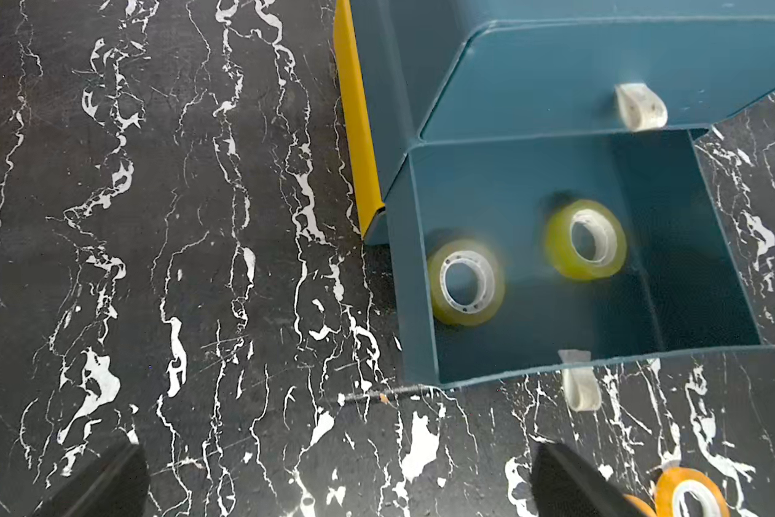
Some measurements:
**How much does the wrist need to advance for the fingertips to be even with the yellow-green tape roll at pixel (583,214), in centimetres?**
Roughly 19.4 cm

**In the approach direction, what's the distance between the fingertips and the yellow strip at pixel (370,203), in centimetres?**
Roughly 22.0 cm

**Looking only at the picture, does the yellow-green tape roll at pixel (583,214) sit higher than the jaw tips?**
Yes

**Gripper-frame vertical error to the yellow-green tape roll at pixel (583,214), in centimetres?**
Down 2.8 cm

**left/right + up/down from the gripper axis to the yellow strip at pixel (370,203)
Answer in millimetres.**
Right 20 mm and down 32 mm

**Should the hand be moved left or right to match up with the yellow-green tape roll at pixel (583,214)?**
Right

